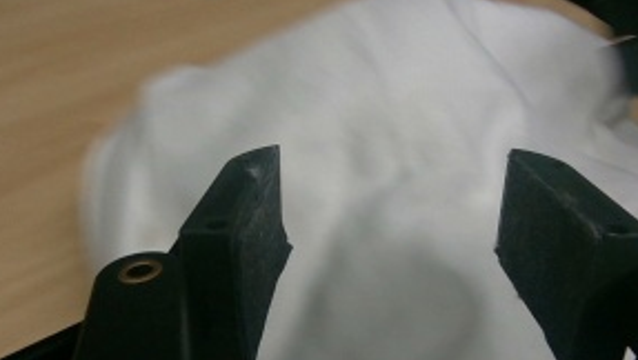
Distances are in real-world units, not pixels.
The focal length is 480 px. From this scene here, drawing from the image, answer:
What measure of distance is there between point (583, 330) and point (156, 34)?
317 millimetres

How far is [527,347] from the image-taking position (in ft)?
0.611

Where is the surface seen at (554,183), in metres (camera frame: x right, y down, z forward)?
(0.043, 0.001, 0.086)

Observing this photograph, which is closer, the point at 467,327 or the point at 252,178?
the point at 252,178

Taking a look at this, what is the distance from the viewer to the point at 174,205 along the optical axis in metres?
0.223

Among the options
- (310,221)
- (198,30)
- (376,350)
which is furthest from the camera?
(198,30)

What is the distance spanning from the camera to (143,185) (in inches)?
8.91

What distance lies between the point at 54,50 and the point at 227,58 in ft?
0.348

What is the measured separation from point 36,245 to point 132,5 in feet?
0.656

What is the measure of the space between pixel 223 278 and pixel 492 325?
0.149 metres

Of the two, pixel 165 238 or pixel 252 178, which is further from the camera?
pixel 165 238

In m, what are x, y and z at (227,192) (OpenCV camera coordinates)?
(-0.016, 0.002, 0.087)

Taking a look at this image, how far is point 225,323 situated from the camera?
7.9 centimetres

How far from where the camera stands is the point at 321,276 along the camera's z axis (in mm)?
207

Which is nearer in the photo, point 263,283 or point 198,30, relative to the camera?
point 263,283

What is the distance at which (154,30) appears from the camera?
33.0cm

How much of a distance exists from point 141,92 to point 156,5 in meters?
0.097

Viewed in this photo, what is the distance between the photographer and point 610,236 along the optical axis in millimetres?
69

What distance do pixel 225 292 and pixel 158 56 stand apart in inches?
10.55

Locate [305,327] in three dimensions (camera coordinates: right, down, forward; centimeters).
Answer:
(-0.5, 5.9, 19.3)

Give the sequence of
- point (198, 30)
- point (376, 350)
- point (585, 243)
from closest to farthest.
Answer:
point (585, 243) < point (376, 350) < point (198, 30)

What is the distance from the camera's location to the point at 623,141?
0.898 feet

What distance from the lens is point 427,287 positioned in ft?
0.659
